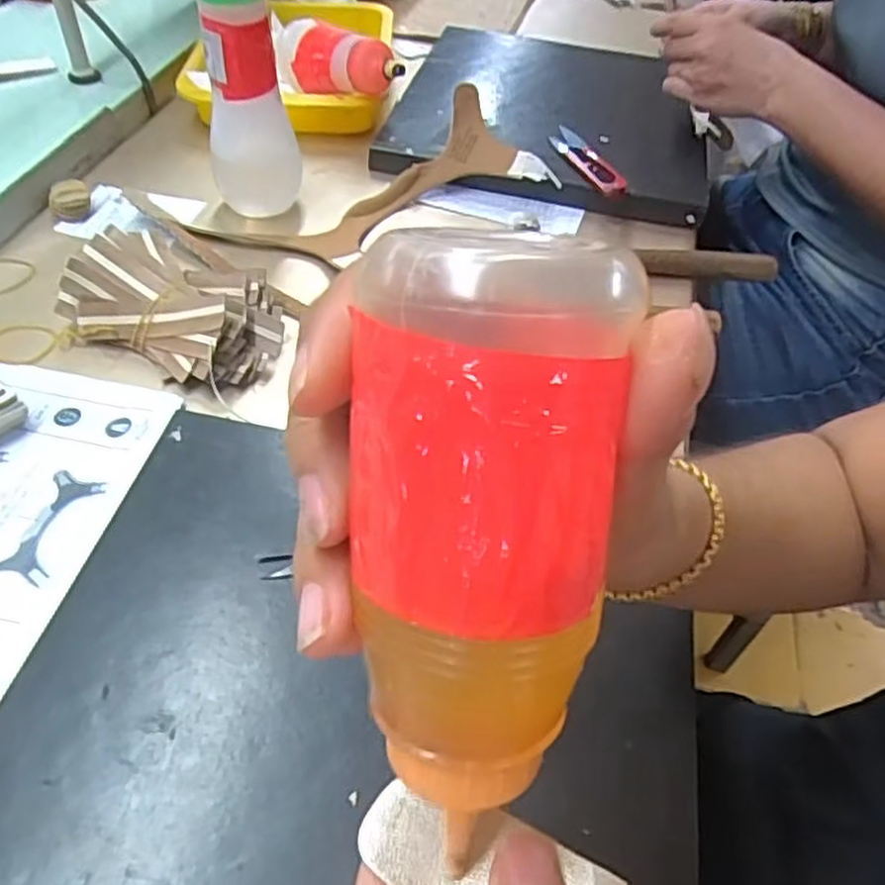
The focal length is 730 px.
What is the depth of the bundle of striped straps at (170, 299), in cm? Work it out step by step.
Edges: (62, 270), (280, 352)
Actual size: about 15.8 cm
Size in the image = sqrt((280 - 62)^2 + (352 - 270)^2) = 233 px
Depth = focal length * actual size / size in the image = 730 * 15.8 / 233 = 49.5 cm
